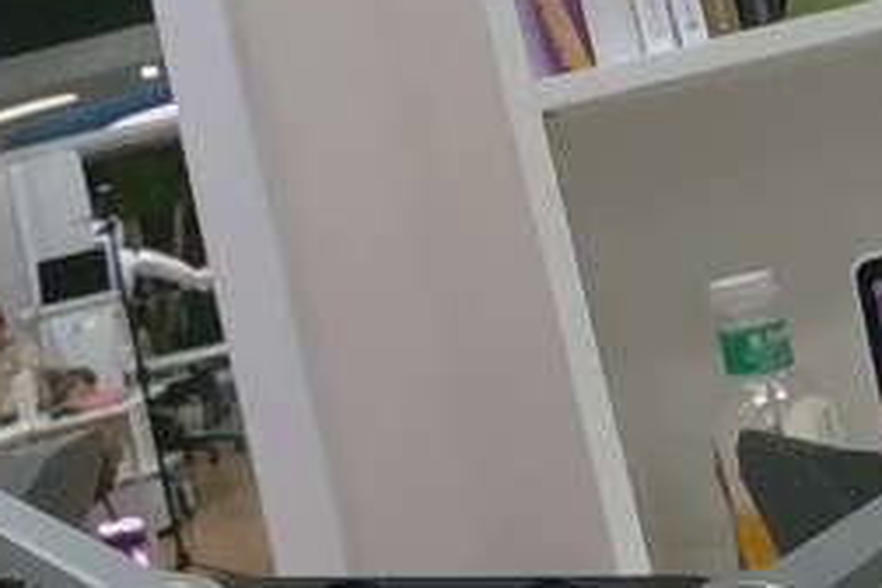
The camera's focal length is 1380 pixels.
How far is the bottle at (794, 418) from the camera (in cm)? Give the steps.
True span ~ 6.6 cm
Opposite edges: (720, 421), (835, 417)
Span in the image = sqrt((835 - 720)**2 + (421 - 417)**2) = 115 px
Distance = focal length * true span / span in the image = 1380 * 6.6 / 115 = 79.2 cm
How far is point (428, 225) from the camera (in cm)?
107.4
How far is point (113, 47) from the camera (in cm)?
665.1
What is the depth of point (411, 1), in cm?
108.4
